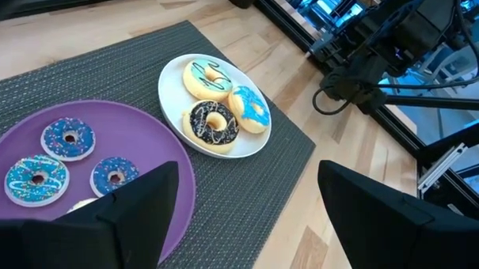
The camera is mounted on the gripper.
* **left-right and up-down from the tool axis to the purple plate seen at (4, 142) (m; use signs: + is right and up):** [-0.214, -0.035]
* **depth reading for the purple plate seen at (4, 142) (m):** 0.231
